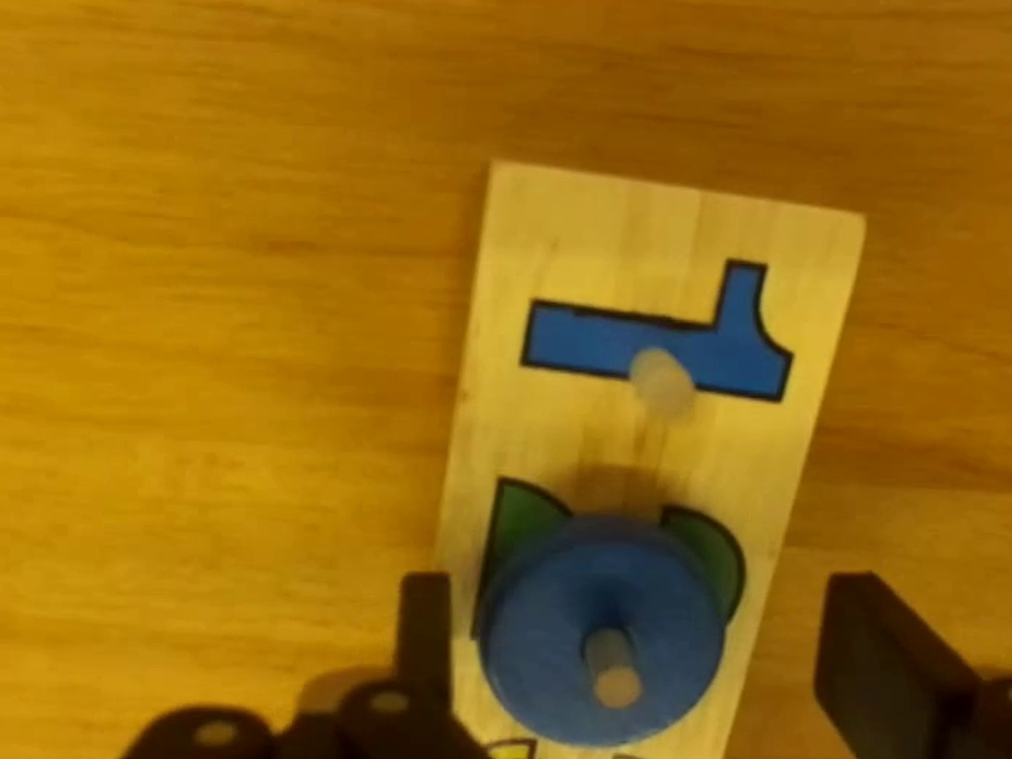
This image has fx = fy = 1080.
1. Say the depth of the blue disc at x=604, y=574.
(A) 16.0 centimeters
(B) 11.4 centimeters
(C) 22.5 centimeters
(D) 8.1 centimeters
(A) 16.0 centimeters
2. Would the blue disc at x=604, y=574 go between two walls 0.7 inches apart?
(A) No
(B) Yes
(A) No
